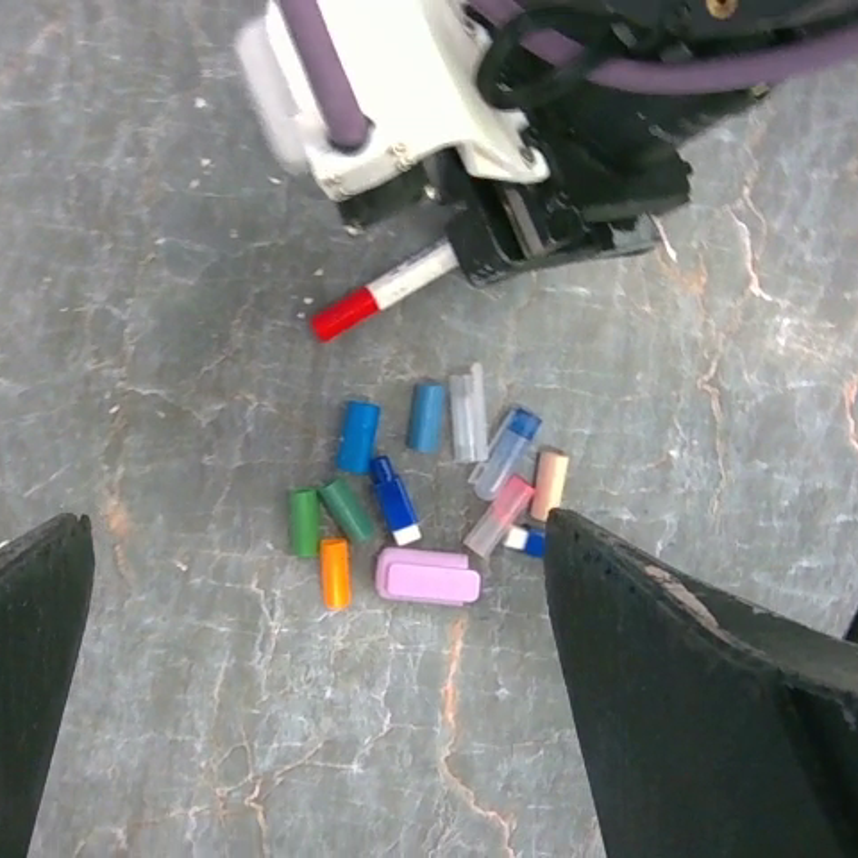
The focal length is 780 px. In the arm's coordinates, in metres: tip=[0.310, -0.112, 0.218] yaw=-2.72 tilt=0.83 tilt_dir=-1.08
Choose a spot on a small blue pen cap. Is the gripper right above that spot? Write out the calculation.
Small blue pen cap: at (426, 419)
Going straight down, the gripper lands at: (351, 447)
Error right in the picture ≈ 0.033 m
Error up in the picture ≈ 0.013 m
Picture right, in the arm's axes = (cos(yaw), sin(yaw)) = (cos(-2.72), sin(-2.72)) = (-0.912, -0.409)
Picture up, in the arm's axes = (-sin(yaw), cos(yaw)) = (0.409, -0.912)
Move = error right × picture right + error up × picture up = 0.033 × (-0.912, -0.409) + 0.013 × (0.409, -0.912) = (-0.025, -0.025) m
New position = tip + move = (0.310, -0.112) + (-0.025, -0.025) = (0.285, -0.137) m
Length of the move = √((-0.025)² + (-0.025)²) = 0.035 m
Lined up (within 0.02 m)? 0.035 ≥ 0.02, so no
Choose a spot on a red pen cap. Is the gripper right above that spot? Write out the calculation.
Red pen cap: at (353, 308)
Going straight down, the gripper lands at: (351, 447)
Error right in the picture ≈ 0.001 m
Error up in the picture ≈ 0.061 m
Picture right, in the arm's axes = (cos(yaw), sin(yaw)) = (cos(-2.72), sin(-2.72)) = (-0.912, -0.409)
Picture up, in the arm's axes = (-sin(yaw), cos(yaw)) = (0.409, -0.912)
Move = error right × picture right + error up × picture up = 0.001 × (-0.912, -0.409) + 0.061 × (0.409, -0.912) = (0.024, -0.056) m
New position = tip + move = (0.310, -0.112) + (0.024, -0.056) = (0.334, -0.168) m
Length of the move = √(0.024² + (-0.056)²) = 0.061 m
Lined up (within 0.02 m)? 0.061 ≥ 0.02, so no
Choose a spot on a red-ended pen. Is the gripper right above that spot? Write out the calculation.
Red-ended pen: at (404, 276)
Going straight down, the gripper lands at: (351, 447)
Error right in the picture ≈ 0.024 m
Error up in the picture ≈ 0.075 m
Picture right, in the arm's axes = (cos(yaw), sin(yaw)) = (cos(-2.72), sin(-2.72)) = (-0.912, -0.409)
Picture up, in the arm's axes = (-sin(yaw), cos(yaw)) = (0.409, -0.912)
Move = error right × picture right + error up × picture up = 0.024 × (-0.912, -0.409) + 0.075 × (0.409, -0.912) = (0.009, -0.078) m
New position = tip + move = (0.310, -0.112) + (0.009, -0.078) = (0.319, -0.190) m
Length of the move = √(0.009² + (-0.078)²) = 0.079 m
Lined up (within 0.02 m)? 0.079 ≥ 0.02, so no
